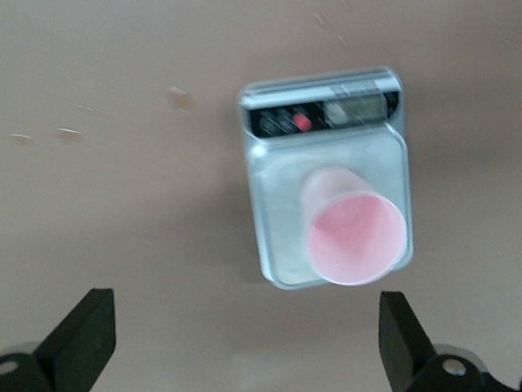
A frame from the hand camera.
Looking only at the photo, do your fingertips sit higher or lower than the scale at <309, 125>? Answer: The fingertips are lower in the photo.
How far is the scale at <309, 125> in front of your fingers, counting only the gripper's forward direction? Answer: Looks like 0.244 metres.
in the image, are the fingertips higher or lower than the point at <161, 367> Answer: In the image, the fingertips appear higher than the point at <161, 367>.
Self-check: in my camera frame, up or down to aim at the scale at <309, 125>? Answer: Shift up, then it points at the scale at <309, 125>.
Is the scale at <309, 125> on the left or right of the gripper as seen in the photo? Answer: Hmm, right.
